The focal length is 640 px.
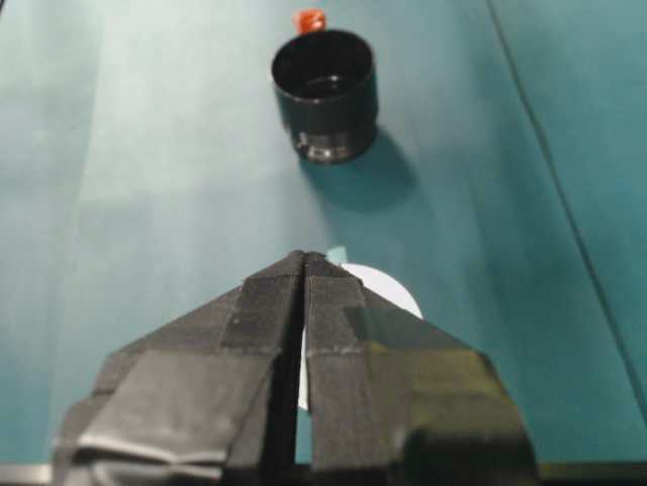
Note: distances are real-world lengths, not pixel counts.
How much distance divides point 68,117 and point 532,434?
43.8 cm

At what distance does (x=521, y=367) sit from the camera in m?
0.36

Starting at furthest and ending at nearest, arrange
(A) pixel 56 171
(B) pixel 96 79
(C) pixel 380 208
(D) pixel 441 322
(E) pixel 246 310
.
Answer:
(B) pixel 96 79
(A) pixel 56 171
(C) pixel 380 208
(D) pixel 441 322
(E) pixel 246 310

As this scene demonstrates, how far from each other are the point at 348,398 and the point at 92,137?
503mm

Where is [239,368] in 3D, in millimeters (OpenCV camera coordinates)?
(-10, 10, 65)

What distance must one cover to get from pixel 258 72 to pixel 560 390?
1.147 ft

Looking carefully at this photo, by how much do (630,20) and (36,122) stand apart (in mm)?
497

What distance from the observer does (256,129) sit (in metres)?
0.49

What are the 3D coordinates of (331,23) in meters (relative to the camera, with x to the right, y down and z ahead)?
(-0.005, -0.218, 0.552)

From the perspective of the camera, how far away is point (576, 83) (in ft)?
1.56

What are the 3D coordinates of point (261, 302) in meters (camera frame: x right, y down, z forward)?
(-0.011, 0.004, 0.090)

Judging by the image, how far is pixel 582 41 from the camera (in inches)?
19.74

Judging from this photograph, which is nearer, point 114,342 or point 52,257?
point 114,342

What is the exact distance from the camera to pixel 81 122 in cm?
52.2

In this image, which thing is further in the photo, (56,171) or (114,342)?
(56,171)

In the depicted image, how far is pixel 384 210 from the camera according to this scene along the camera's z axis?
17.02 inches

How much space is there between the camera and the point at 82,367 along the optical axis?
39.4cm

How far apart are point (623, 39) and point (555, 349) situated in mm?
284

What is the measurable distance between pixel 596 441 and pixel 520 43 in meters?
0.33

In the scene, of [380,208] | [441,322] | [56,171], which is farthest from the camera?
[56,171]

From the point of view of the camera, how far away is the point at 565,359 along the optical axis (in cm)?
35.9

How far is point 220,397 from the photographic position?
0.199 feet

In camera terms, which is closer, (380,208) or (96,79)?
(380,208)
